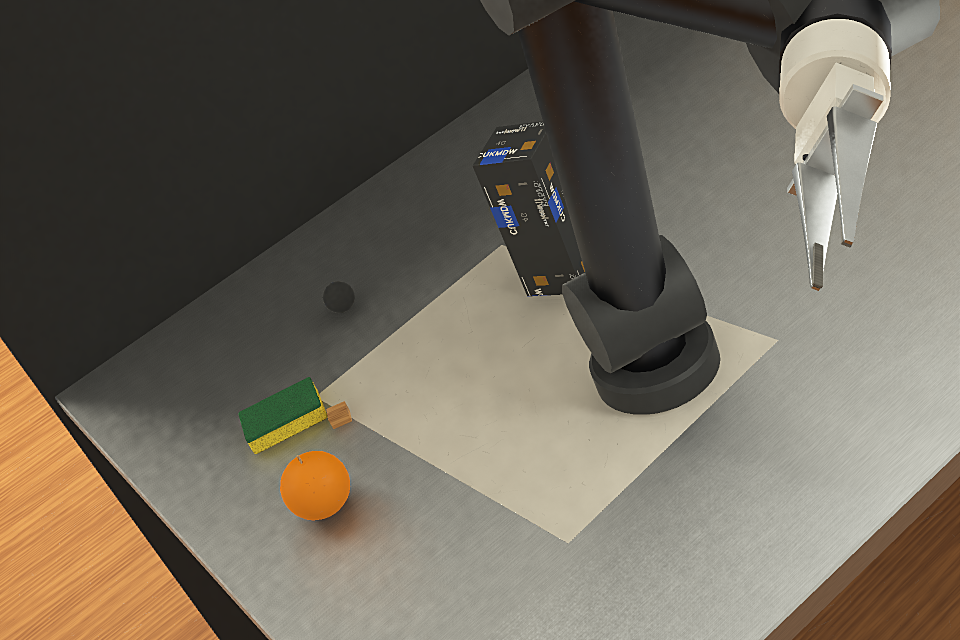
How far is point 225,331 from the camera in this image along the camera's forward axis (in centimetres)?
169.0

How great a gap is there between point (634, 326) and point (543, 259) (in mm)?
260

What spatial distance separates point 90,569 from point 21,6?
1.290m

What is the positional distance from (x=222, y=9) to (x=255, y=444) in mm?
594

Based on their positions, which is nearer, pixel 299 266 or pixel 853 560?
pixel 853 560

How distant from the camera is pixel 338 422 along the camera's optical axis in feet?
4.710

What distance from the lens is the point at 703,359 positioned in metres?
1.259

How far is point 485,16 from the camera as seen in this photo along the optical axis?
191.5 centimetres

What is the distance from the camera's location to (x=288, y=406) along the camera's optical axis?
146.1 cm

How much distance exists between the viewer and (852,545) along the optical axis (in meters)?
1.063

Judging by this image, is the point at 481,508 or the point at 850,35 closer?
the point at 850,35

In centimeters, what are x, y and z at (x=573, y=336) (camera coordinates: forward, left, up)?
(141.7, -10.1, -1.8)

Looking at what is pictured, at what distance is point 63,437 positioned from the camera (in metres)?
2.905

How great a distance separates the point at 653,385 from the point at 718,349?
92 mm

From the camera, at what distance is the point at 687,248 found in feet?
4.824

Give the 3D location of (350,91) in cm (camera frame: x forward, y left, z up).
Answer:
(182.6, 18.1, 31.9)

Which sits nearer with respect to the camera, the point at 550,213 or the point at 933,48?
the point at 550,213
